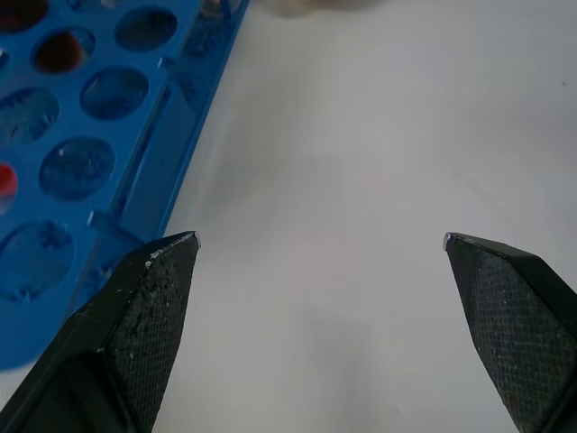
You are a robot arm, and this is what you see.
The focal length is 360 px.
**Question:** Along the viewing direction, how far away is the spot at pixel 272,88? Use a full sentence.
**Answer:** Along the camera's viewing axis, the spot at pixel 272,88 is 7.9 in out.

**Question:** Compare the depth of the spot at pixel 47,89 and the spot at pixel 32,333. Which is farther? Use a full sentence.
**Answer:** Comparing how far the spot at pixel 47,89 and the spot at pixel 32,333 are from the camera, the farther is the spot at pixel 47,89.

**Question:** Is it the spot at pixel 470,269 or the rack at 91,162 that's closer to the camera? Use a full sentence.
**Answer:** From the camera's viewpoint, the closer of the spot at pixel 470,269 and the rack at 91,162 is the spot at pixel 470,269.

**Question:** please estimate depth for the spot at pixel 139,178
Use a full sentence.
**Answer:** The depth of the spot at pixel 139,178 is 5.5 in.

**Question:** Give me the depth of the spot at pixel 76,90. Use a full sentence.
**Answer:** The distance from the camera to the spot at pixel 76,90 is 5.8 in.

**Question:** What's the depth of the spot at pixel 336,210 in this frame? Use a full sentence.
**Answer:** Seen from the camera, the spot at pixel 336,210 lies at a depth of 6.7 in.

